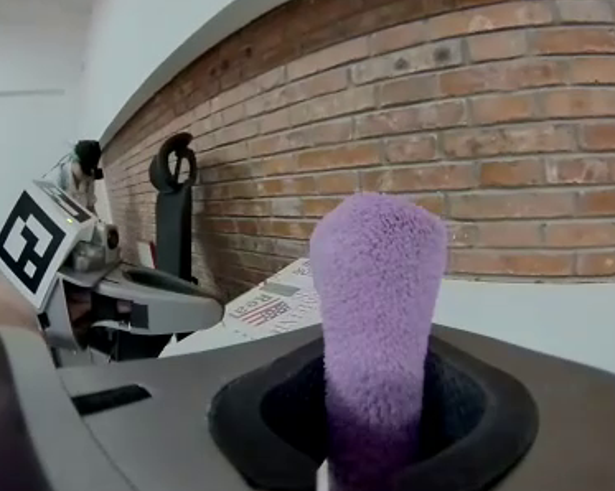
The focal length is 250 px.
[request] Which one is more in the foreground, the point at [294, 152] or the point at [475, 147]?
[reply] The point at [475, 147].
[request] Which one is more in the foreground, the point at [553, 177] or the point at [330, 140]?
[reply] The point at [553, 177].
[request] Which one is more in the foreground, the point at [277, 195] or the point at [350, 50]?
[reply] The point at [350, 50].
